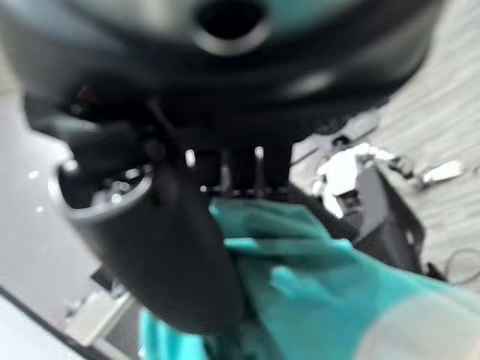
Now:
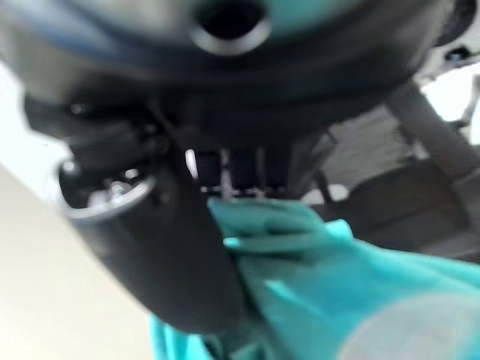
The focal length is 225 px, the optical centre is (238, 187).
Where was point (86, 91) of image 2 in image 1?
on the gripper
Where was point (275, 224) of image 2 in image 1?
moved
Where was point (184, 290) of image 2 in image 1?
on the gripper
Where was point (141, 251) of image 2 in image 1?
on the gripper
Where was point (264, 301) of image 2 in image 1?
moved
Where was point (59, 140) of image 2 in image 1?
on the gripper
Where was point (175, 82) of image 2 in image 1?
on the gripper
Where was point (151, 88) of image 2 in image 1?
on the gripper
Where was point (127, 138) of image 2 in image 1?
on the gripper
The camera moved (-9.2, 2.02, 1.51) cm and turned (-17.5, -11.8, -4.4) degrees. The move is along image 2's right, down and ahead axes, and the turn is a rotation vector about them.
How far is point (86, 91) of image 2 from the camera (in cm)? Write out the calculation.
In image 1: it moves with the camera, so can't triangulate
Depth by eye ≈ 5.1 cm
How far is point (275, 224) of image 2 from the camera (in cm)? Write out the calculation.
In image 1: it moved, so can't triangulate
Depth by eye ≈ 9.5 cm
